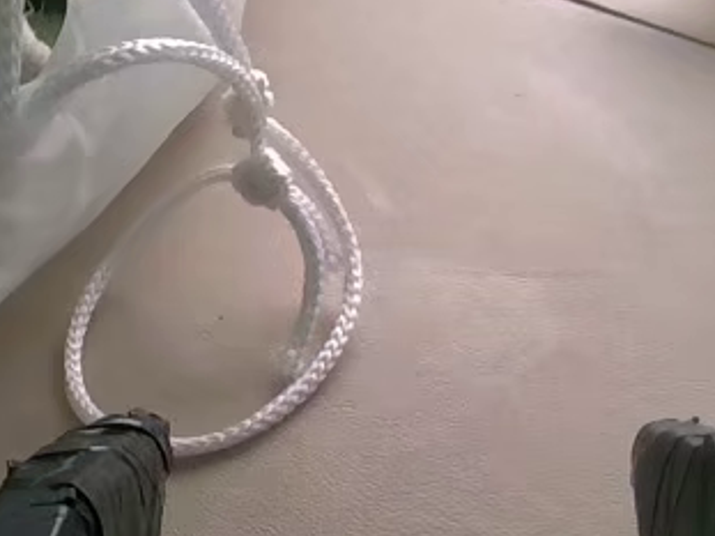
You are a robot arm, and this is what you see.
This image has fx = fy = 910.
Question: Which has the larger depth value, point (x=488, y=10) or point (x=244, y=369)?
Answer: Point (x=488, y=10).

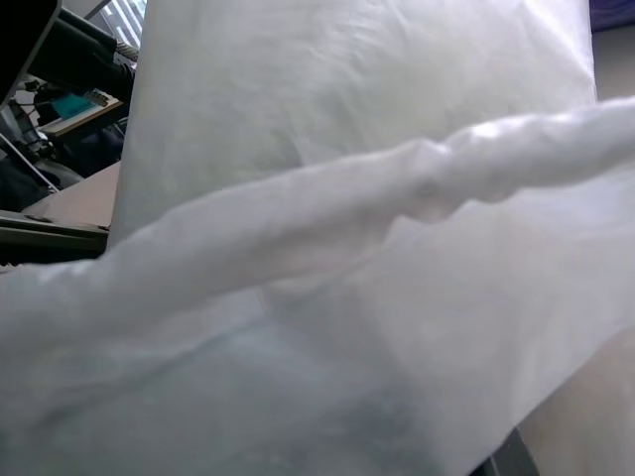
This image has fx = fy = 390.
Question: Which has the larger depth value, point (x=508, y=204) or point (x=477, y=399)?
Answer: Point (x=508, y=204).

